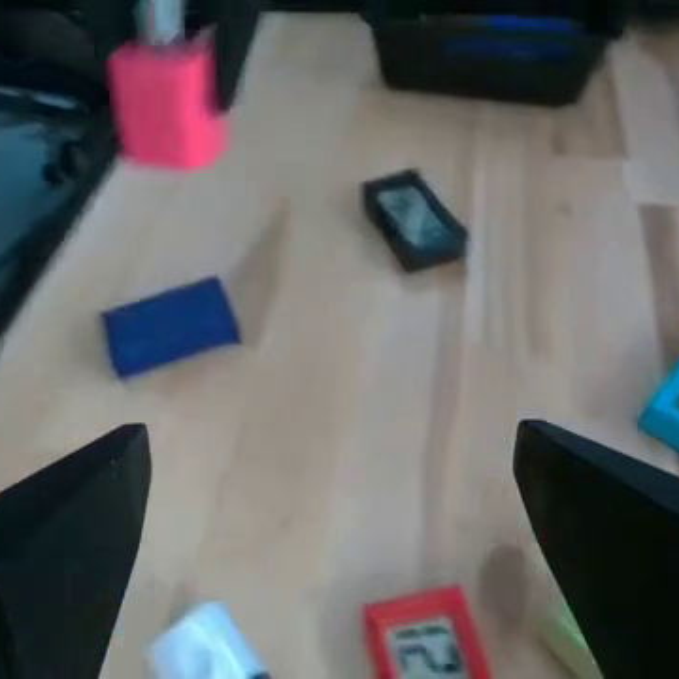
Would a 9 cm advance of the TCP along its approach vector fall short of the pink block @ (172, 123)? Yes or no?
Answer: yes
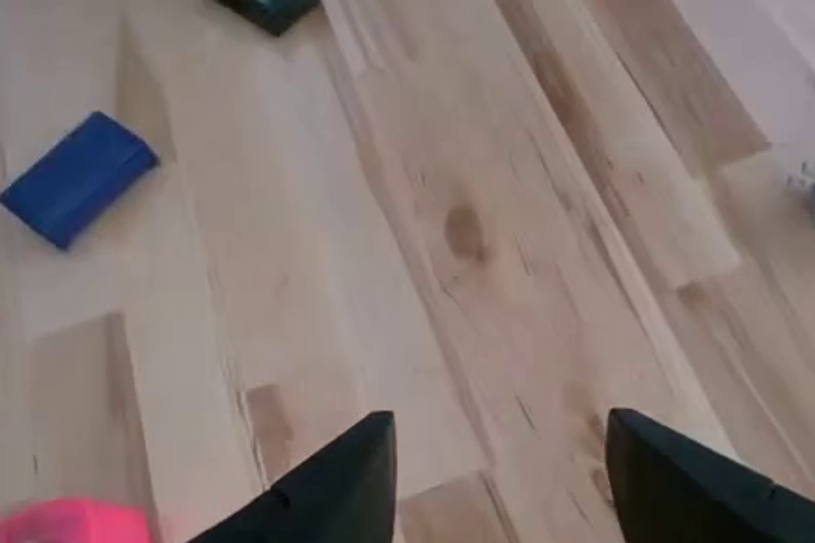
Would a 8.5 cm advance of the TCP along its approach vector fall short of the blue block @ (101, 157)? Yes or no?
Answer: yes
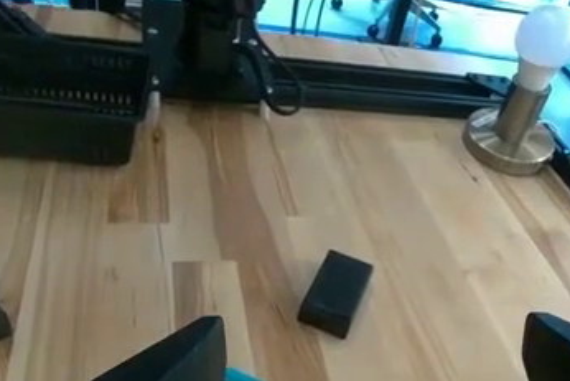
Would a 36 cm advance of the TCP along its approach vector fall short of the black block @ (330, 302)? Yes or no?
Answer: no
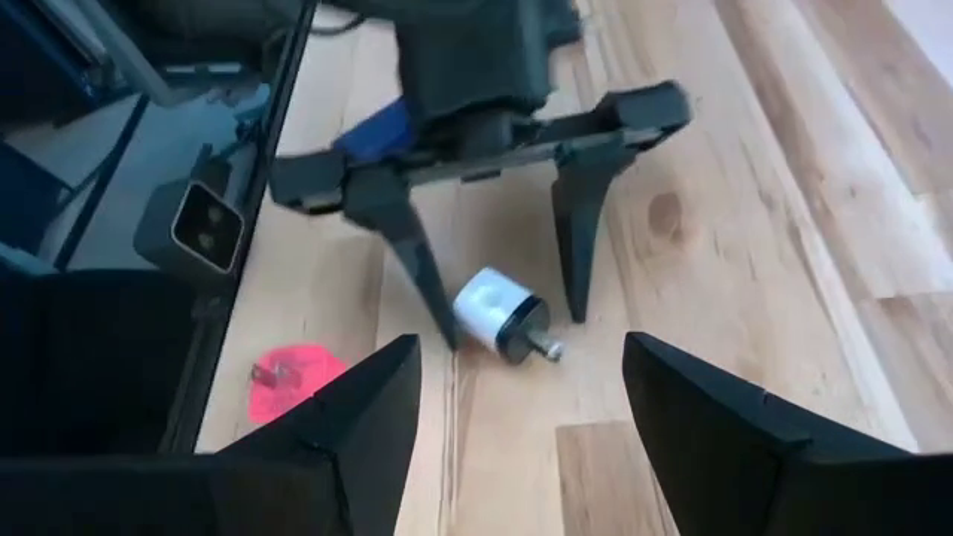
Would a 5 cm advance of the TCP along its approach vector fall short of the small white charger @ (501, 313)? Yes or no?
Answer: yes
